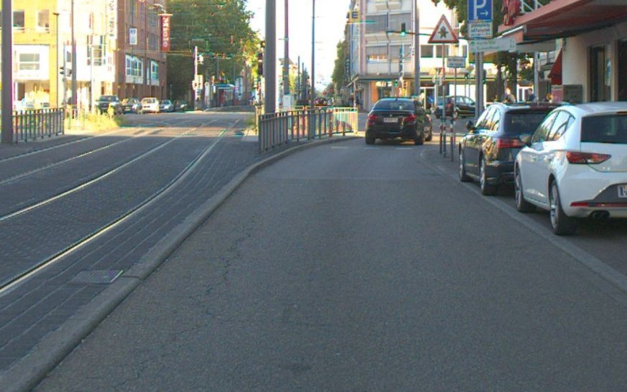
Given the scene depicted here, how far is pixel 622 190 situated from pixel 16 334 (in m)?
7.50

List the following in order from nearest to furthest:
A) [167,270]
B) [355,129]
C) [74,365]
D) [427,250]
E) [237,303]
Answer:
[74,365] → [237,303] → [167,270] → [427,250] → [355,129]

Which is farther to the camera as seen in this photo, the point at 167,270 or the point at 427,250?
the point at 427,250

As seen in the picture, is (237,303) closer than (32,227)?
Yes

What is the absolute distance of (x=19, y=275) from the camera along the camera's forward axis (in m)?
9.85

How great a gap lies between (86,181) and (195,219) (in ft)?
22.9

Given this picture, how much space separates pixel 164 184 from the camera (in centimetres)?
1974

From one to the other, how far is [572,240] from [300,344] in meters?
5.93

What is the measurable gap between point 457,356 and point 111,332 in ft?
7.55

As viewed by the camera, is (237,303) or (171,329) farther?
(237,303)

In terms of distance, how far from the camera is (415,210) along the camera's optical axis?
52.8 ft

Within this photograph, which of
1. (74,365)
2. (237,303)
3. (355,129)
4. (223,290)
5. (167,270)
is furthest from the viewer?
(355,129)

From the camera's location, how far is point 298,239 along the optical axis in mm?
12910

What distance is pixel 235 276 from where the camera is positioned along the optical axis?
1021 centimetres

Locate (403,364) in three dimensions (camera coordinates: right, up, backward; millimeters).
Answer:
(536, -943, -7018)

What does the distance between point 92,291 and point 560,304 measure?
3.54 metres

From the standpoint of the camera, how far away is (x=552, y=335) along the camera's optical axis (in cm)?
779

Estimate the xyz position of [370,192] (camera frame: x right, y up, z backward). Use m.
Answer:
(0.92, 0.06, -19.22)

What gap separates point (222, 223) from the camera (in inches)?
568

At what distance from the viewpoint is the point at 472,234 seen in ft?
43.9

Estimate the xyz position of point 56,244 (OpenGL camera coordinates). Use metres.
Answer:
(-2.54, -0.45, -11.77)

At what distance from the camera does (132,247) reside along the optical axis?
1152cm

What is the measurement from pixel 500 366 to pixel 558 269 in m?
4.09
